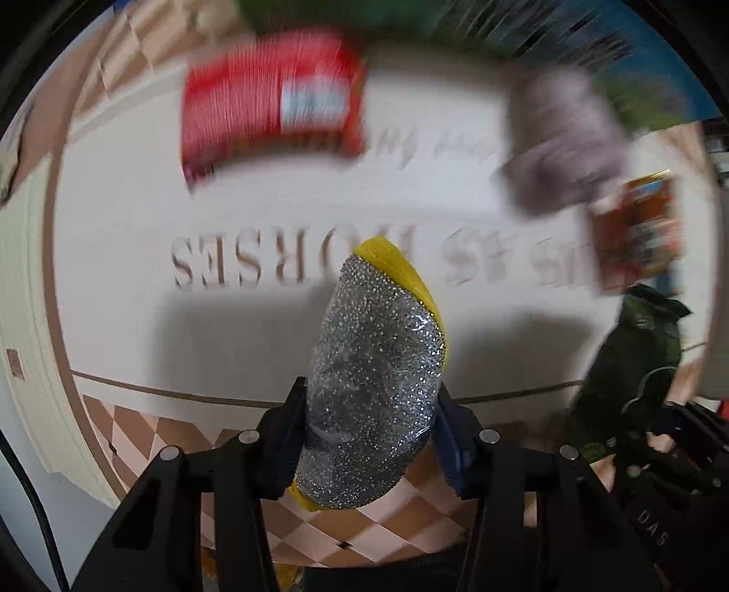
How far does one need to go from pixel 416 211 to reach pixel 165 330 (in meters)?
0.152

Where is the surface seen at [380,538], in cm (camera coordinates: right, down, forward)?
(0.9, 17.9, 16.1)

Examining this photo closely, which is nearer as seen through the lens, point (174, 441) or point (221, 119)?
point (221, 119)

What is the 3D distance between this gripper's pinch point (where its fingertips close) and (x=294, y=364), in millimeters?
39

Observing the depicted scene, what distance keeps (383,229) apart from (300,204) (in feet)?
0.135

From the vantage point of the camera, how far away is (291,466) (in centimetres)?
7.5

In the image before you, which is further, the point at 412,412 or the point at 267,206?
the point at 267,206

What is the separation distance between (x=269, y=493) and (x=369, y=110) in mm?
164

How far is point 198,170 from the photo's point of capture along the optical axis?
0.117 metres

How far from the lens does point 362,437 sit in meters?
0.084

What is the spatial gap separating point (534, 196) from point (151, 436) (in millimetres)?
296

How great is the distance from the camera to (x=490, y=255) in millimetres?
133

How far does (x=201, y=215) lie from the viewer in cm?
12.1

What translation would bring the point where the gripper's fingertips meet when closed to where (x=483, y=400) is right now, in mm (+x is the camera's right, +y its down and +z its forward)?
(66, 19, 16)

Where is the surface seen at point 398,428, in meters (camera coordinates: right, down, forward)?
(0.010, 0.040, 0.086)

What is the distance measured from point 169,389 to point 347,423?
128 millimetres

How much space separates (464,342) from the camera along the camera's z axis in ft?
0.457

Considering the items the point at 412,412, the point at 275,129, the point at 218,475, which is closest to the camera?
the point at 218,475

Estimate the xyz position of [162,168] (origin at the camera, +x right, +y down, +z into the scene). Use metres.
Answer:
(-0.120, -0.081, 0.114)

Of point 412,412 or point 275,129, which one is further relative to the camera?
point 275,129

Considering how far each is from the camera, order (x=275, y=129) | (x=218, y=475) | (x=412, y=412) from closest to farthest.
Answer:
(x=218, y=475) → (x=412, y=412) → (x=275, y=129)

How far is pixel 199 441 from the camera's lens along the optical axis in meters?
0.142

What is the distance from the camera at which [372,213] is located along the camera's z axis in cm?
12.6

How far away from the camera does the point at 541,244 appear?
133 mm

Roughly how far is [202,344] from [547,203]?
20.9cm

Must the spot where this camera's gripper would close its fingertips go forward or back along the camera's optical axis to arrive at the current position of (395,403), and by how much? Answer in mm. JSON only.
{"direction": "back", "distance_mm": 46}

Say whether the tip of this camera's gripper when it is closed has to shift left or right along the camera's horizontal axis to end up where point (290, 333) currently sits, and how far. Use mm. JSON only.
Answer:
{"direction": "left", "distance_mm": 38}
